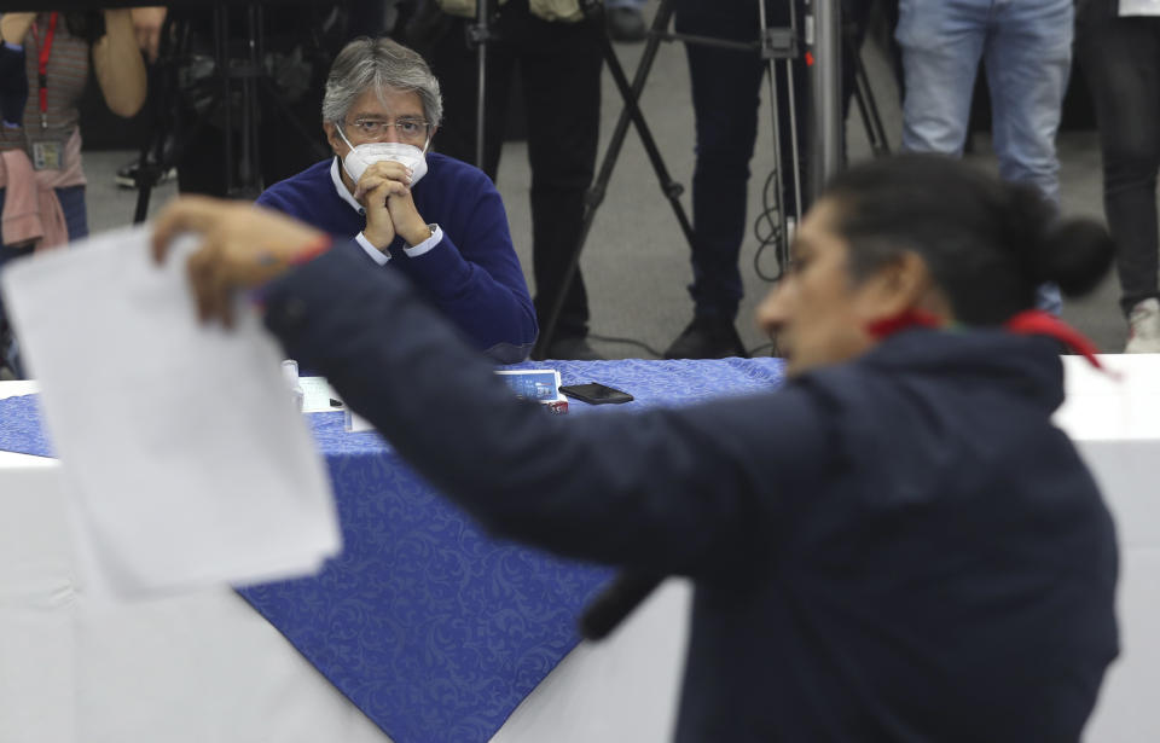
(1) which one is more distant the lanyard or the red scarf
A: the lanyard
B: the red scarf
Solution: A: the lanyard
(2) With the gripper opened to 0.2 meters, will the dark shoe at column 707, row 341 fit between the fingers?
A: No
B: Yes
Solution: B: Yes
(3) How long is the eyeglasses please?
A: 0.13 meters
B: 0.06 meters
C: 0.61 meters
D: 0.29 meters
Solution: A: 0.13 meters
(4) check: width of the lanyard < 0.0098 meters?
A: No
B: Yes
Solution: A: No
(5) Estimate the distance that separates the dark shoe at column 707, row 341 and the eyeglasses at column 383, row 128.
A: 0.59 meters
B: 2.77 meters
C: 0.28 meters
D: 1.28 meters
Solution: D: 1.28 meters
(6) Please compute the straight-line distance between the white face mask at column 383, row 155 and the red scarf at column 1011, row 325.
A: 1.65 meters
B: 3.34 meters
C: 0.81 meters
D: 6.79 meters
Solution: A: 1.65 meters
